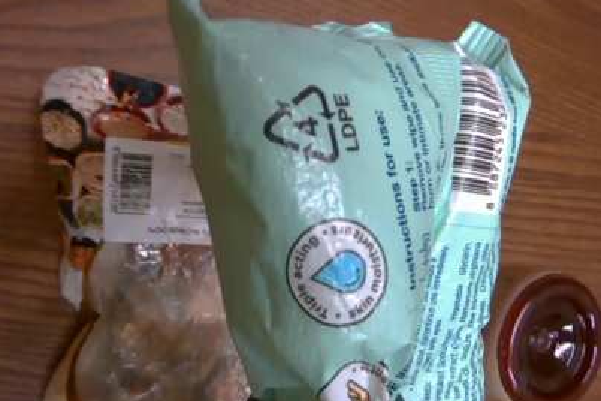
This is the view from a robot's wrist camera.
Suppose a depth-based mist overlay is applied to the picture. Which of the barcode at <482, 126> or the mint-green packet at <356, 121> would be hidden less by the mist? The mint-green packet.
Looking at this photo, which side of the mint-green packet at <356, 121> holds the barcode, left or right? Right.
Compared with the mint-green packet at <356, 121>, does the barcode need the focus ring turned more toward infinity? Yes.
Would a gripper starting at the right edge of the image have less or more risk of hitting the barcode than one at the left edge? More.
